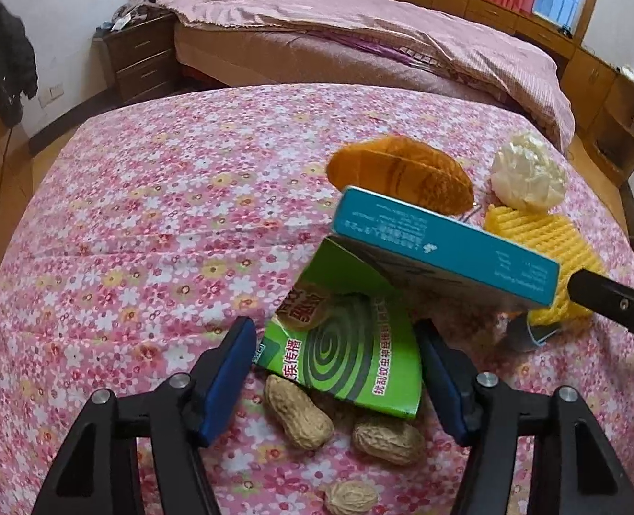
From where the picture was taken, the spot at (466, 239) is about 0.090m away.
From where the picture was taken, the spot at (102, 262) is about 0.135m away.
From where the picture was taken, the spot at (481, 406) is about 0.065m away.
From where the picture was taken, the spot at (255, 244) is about 0.149m away.
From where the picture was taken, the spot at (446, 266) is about 0.089m away.
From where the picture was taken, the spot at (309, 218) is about 0.160m away.
